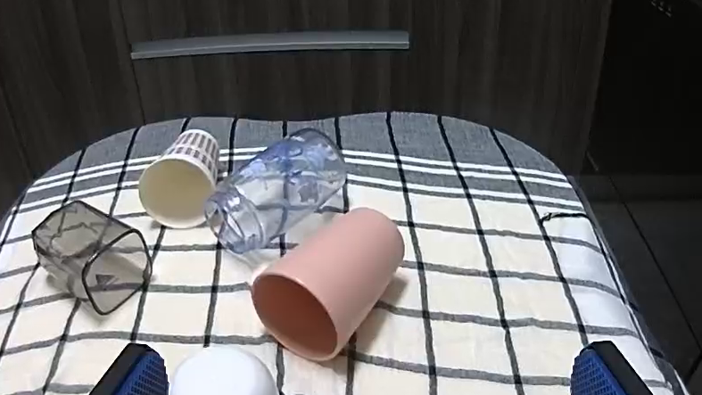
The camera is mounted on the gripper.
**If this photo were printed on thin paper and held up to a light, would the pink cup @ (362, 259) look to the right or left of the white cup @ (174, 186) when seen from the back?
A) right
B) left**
B

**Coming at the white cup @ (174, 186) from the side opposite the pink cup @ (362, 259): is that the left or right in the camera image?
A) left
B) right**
A

